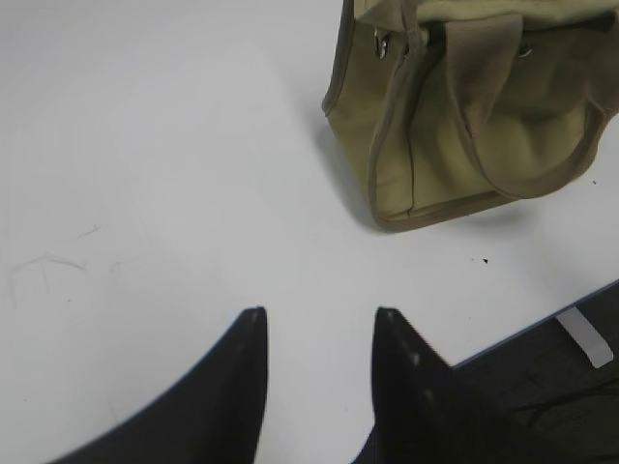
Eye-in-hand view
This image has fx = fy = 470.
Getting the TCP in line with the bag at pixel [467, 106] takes 10 cm right and 3 cm up.
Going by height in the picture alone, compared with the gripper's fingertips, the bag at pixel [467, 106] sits higher.
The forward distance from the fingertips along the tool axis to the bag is 23 cm.
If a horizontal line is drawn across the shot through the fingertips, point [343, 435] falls below it.
